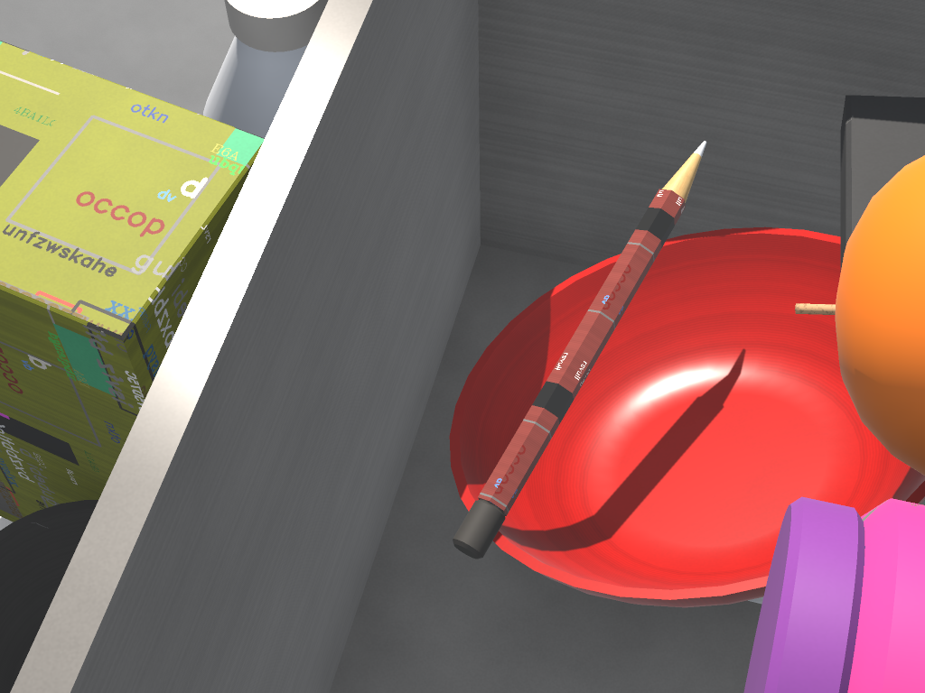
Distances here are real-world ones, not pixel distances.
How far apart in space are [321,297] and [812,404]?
153 millimetres

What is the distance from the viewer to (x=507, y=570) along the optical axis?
0.51 meters

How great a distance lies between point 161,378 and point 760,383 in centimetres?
20.9

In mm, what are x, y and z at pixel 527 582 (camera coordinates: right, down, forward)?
(22, 81, 510)

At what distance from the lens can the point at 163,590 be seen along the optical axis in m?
0.30

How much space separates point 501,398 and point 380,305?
45mm

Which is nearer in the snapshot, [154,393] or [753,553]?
[154,393]

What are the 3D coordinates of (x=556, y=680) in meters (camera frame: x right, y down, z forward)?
(0.031, 0.110, 0.491)

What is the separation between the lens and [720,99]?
1.607 ft

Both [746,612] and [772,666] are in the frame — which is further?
[746,612]

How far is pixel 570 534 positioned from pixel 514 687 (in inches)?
3.78

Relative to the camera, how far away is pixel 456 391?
553 millimetres

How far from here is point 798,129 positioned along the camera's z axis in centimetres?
49.1

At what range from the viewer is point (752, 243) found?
453 mm

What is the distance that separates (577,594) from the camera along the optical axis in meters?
0.51

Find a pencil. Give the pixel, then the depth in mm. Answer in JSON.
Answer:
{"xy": [574, 364], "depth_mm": 400}

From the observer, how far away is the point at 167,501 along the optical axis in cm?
29.3

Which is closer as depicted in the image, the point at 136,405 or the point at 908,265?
the point at 908,265
